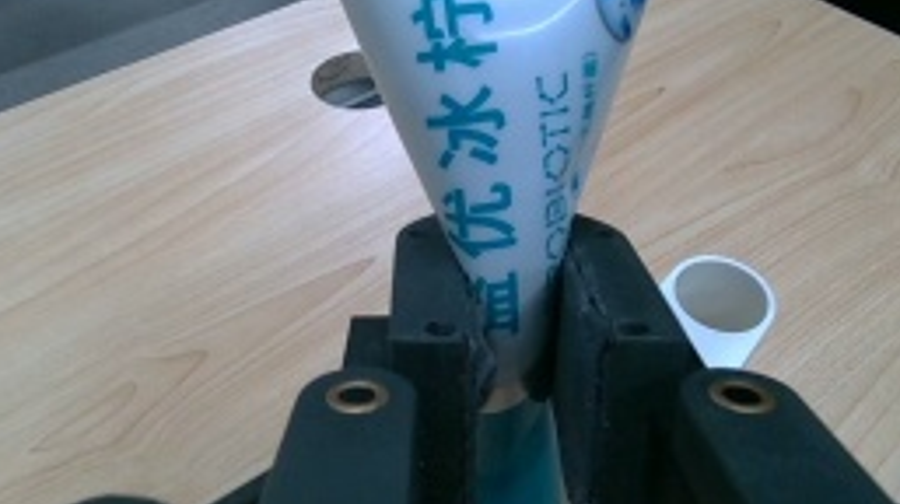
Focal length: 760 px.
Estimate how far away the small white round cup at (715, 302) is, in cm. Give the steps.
True size ≈ 2.4 cm
Edge pixels: (679, 266), (758, 345)
Size in pixels = √((758 - 679)² + (345 - 266)²) = 112 px
Depth = focal length · true size / size in pixels = 760 · 2.4 / 112 = 16.3 cm
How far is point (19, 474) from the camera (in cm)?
23.9
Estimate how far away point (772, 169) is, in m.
0.331
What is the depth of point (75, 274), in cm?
29.6
